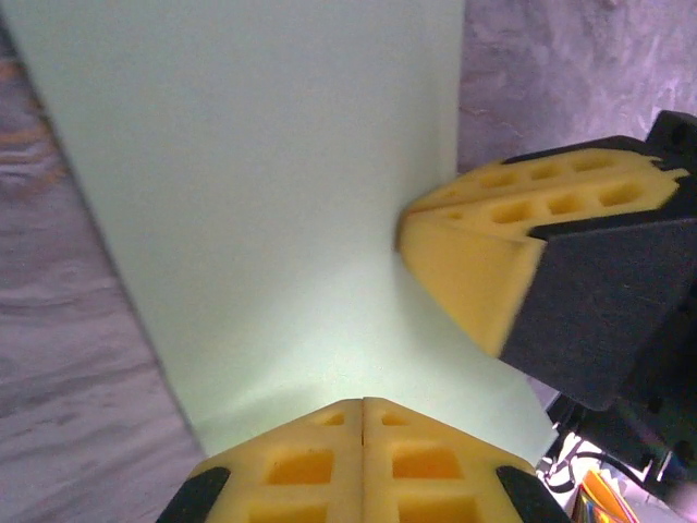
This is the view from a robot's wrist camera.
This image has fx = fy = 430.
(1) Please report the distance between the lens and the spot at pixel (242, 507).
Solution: Roughly 0.055 meters.
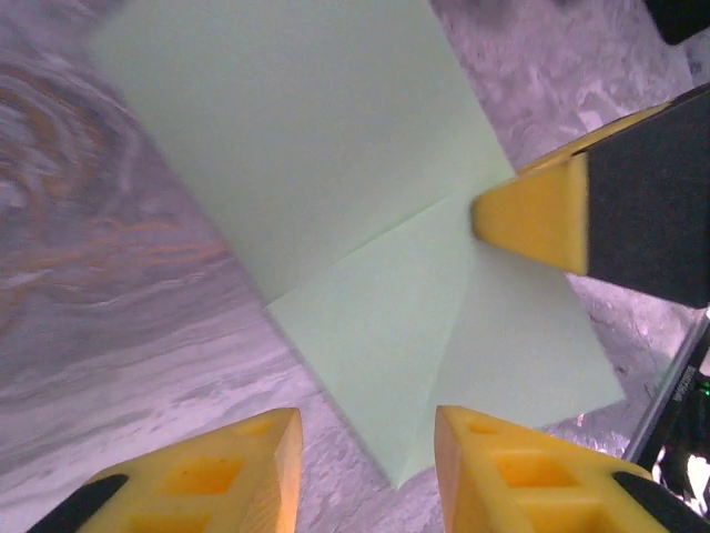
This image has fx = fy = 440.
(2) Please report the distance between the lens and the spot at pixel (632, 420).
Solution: Roughly 0.302 meters.
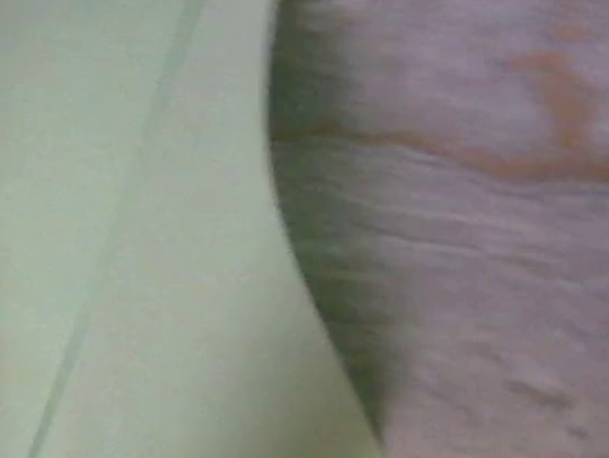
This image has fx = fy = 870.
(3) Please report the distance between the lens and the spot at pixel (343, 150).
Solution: Roughly 0.081 meters.
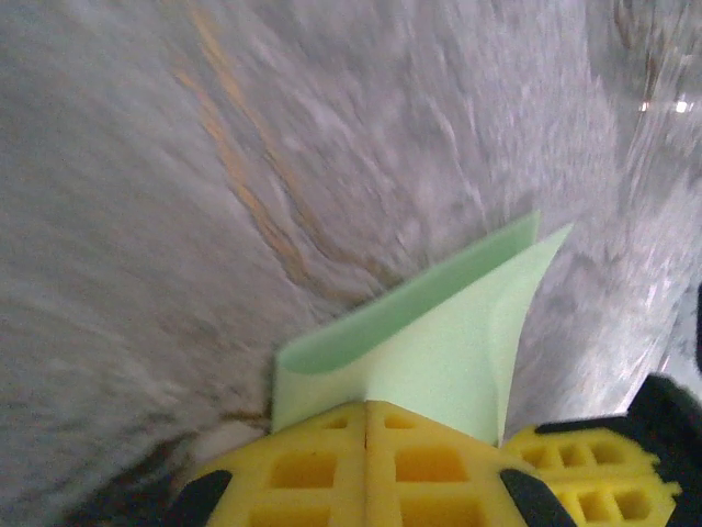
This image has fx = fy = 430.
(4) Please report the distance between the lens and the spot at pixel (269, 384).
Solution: Roughly 0.072 meters.
